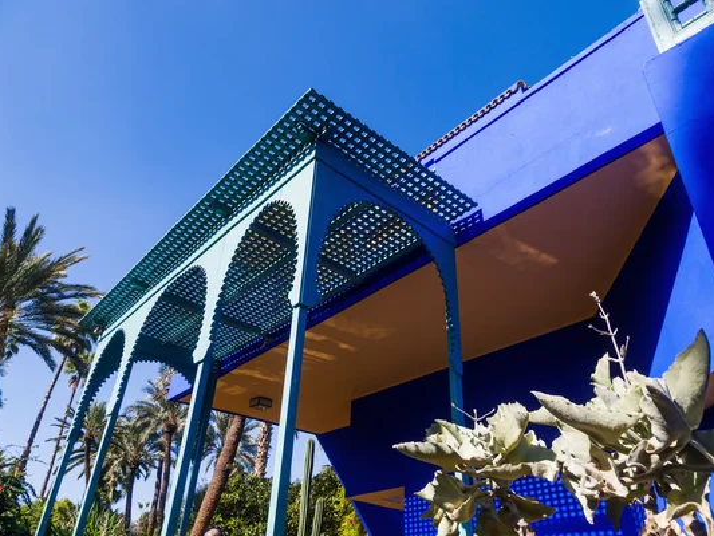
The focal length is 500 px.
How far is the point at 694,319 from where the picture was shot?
3.12 meters

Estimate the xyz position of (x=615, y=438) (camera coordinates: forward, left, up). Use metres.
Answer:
(0.97, -0.51, -0.34)

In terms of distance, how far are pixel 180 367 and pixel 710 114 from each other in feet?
22.4

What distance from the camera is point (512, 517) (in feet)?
4.30

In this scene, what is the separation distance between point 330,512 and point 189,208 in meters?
12.7

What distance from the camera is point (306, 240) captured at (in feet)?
11.6

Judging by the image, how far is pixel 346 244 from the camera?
15.9ft

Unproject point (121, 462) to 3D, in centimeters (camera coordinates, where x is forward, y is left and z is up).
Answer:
(2680, 1252, -1036)

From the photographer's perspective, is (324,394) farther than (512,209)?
Yes

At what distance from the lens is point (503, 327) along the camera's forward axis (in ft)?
18.7

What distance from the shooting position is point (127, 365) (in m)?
5.84

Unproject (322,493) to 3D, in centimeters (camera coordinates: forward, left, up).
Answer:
(1568, 109, -711)

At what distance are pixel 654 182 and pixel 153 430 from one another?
92.1 ft

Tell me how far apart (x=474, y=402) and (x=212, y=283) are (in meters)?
3.46

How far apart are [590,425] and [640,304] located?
378 cm

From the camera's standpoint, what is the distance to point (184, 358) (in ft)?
24.0

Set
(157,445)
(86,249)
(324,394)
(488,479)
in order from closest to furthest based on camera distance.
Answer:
(488,479)
(324,394)
(86,249)
(157,445)

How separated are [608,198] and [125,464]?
29672mm

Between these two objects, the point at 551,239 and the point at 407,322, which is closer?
the point at 551,239

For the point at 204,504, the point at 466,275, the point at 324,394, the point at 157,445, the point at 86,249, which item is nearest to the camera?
the point at 466,275

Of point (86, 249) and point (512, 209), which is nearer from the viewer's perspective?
point (512, 209)

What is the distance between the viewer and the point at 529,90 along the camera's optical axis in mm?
4708

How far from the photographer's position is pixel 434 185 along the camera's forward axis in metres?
4.36
